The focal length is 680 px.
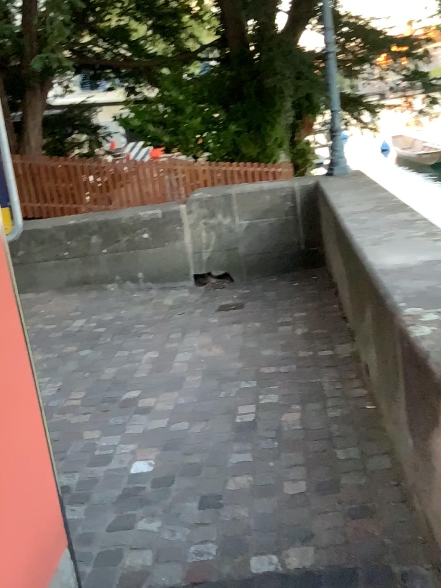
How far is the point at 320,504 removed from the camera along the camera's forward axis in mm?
2400

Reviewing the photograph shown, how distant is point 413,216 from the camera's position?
3.64m

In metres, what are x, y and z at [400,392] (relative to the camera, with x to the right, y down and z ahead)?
(0.65, 0.36, 2.50)

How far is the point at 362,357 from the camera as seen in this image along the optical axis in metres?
3.56

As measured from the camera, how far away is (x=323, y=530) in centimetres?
226

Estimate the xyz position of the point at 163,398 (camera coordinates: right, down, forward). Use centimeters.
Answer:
(-29, 53, 351)

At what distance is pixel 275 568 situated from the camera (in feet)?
6.92

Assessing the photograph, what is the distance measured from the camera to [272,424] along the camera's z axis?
10.1 ft

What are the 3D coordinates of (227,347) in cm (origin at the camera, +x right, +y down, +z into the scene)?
(4, 33, 422)

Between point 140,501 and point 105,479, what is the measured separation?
0.26 meters

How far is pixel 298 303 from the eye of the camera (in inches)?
197

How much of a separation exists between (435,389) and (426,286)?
0.64 meters

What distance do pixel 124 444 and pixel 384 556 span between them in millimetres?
1338

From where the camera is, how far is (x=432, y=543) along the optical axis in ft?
6.56

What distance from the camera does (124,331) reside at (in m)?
4.78
